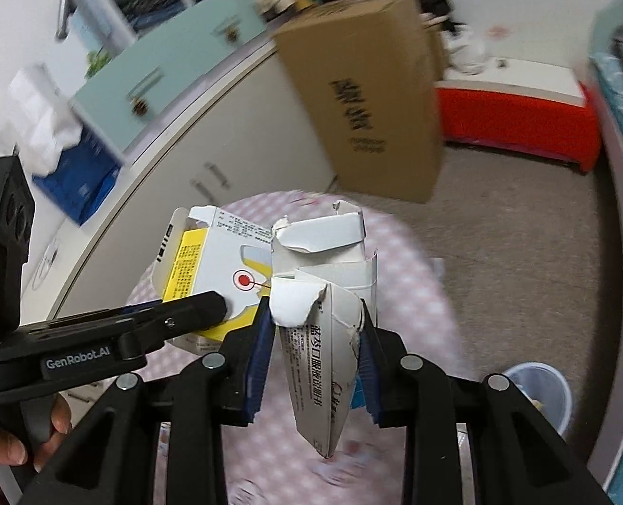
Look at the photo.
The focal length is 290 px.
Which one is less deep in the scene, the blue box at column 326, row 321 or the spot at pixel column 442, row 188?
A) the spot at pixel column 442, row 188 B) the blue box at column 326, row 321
B) the blue box at column 326, row 321
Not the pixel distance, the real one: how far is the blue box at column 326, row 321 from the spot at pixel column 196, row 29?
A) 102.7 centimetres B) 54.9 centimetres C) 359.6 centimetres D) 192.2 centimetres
A) 102.7 centimetres
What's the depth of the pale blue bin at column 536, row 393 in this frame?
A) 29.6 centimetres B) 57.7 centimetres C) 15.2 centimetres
B) 57.7 centimetres
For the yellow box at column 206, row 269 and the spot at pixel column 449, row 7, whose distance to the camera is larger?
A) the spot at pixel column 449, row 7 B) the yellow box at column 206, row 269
A) the spot at pixel column 449, row 7
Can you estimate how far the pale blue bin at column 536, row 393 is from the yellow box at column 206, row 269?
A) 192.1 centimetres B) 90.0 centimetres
B) 90.0 centimetres
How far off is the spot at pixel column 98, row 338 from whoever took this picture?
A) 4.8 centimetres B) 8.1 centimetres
B) 8.1 centimetres
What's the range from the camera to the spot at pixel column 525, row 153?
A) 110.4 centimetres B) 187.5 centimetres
A) 110.4 centimetres
